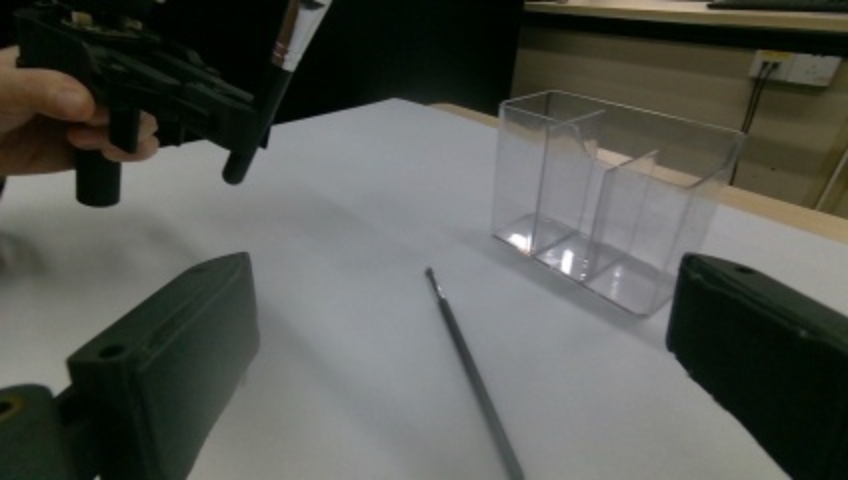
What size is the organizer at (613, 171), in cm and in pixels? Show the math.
True span: about 13.0 cm
Edge pixels: (496, 178), (707, 227)
Span in pixels = sqrt((707 - 496)^2 + (227 - 178)^2) = 217 px
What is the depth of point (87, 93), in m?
0.206
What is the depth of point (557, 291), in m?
0.277
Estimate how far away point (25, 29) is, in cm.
20.6
